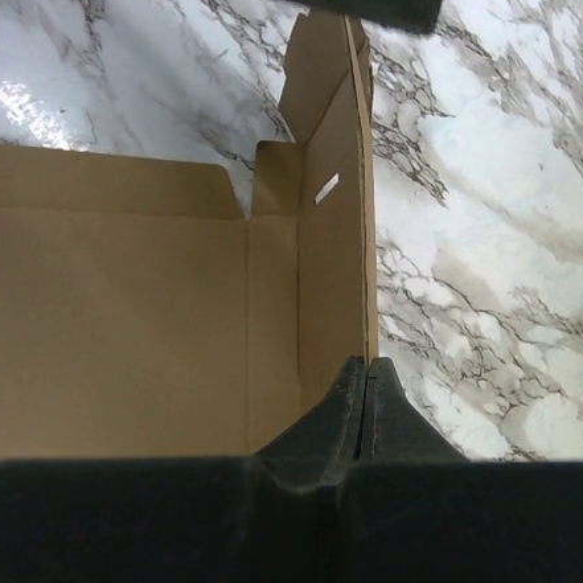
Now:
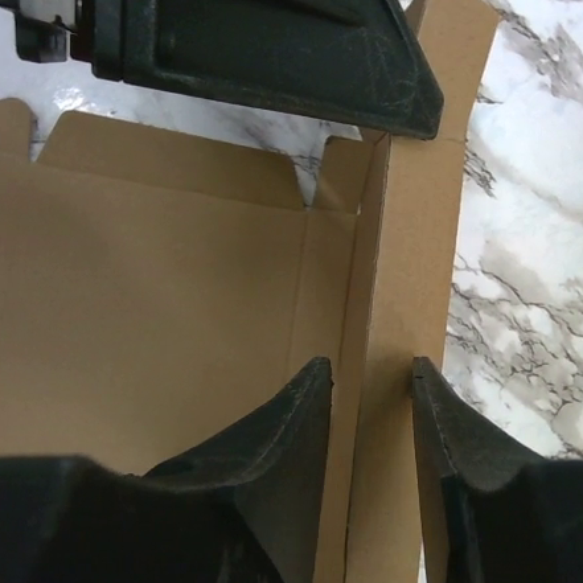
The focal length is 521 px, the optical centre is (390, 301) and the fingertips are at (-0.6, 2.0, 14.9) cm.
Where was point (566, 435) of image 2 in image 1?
[513, 438]
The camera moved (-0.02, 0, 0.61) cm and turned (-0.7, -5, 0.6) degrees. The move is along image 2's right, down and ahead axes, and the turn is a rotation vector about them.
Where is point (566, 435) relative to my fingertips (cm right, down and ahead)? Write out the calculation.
In image 1: (513, 438)
Lens distortion: small
Without the rotation = (513, 438) rotated by (0.7, 5, -0.6) degrees = (563, 433)
Disparity in x = 563 − 566 = -3 px, too small to triangulate
Depth by eye ≈ 32.3 cm
Right of the camera = (x − centre x) × depth / focal length = (566 − 390) × 32.3 / 521 = 10.9 cm
Down from the camera = (y − centre y) × depth / focal length = (435 − 301) × 32.3 / 521 = 8.3 cm
Offset = (right, down, depth) − fingertips = (10.9, 8.3, 32.3) − (-0.6, 2.0, 14.9) = (11.5, 6.3, 17.4) cm
Between the fingers? no
